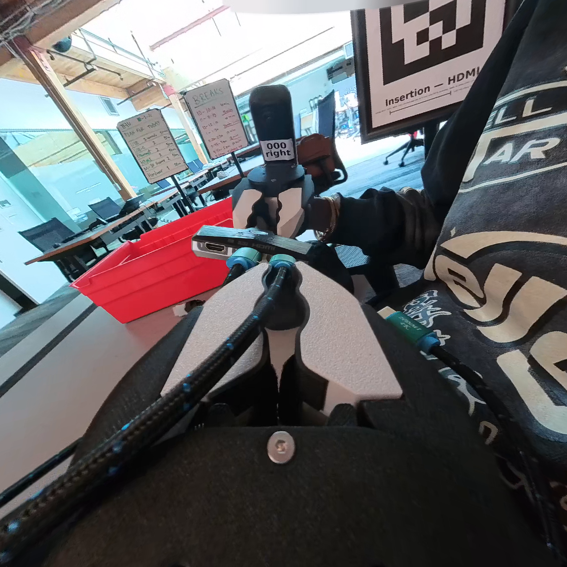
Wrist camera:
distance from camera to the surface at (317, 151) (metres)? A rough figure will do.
1.9 m.
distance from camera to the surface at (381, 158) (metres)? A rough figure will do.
3.6 m.
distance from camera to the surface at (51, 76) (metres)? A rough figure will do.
3.4 m.
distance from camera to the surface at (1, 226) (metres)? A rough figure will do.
3.9 m.
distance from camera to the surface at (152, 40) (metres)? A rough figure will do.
4.6 m.
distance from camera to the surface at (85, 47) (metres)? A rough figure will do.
4.1 m.
